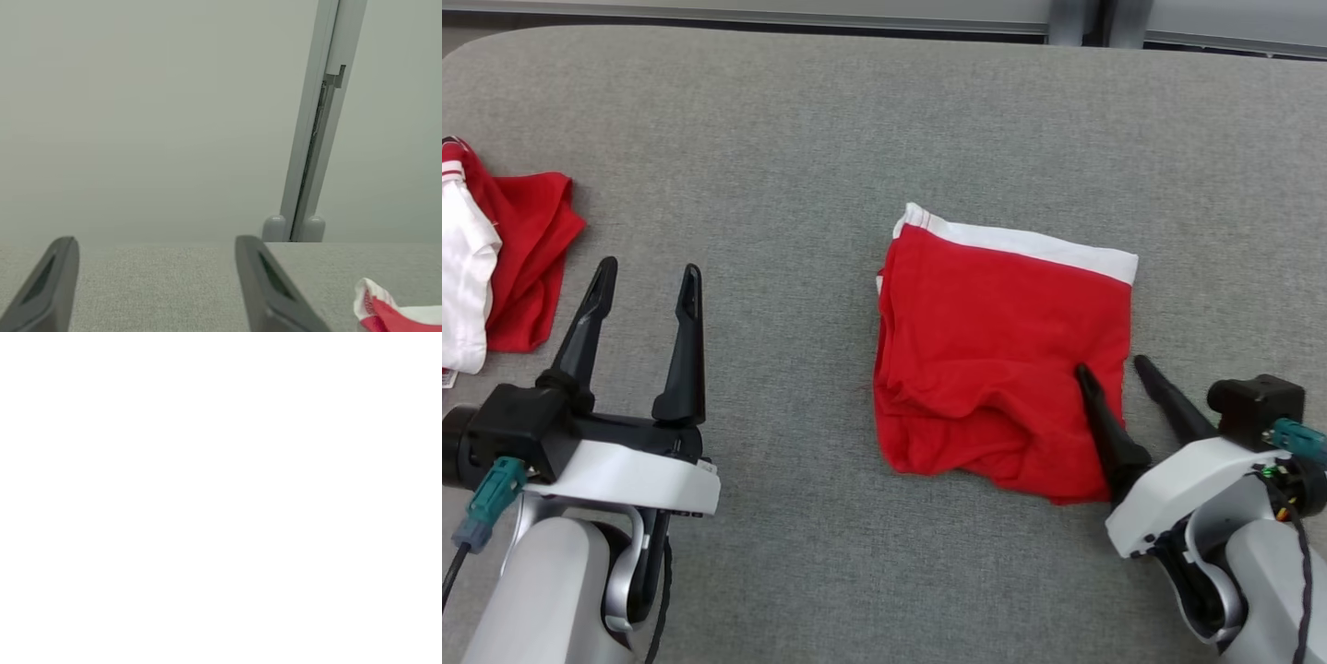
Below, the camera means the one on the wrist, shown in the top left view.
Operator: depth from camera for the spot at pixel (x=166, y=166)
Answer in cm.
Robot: About 67.9 centimeters.
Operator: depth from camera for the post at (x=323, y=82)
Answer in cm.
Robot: About 68.8 centimeters.
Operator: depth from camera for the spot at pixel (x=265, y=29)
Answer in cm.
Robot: About 63.0 centimeters.
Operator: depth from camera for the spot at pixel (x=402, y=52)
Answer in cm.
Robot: About 67.5 centimeters.
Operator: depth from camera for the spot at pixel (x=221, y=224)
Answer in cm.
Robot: About 73.8 centimeters.
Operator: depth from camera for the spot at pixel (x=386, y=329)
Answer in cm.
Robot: About 20.1 centimeters.
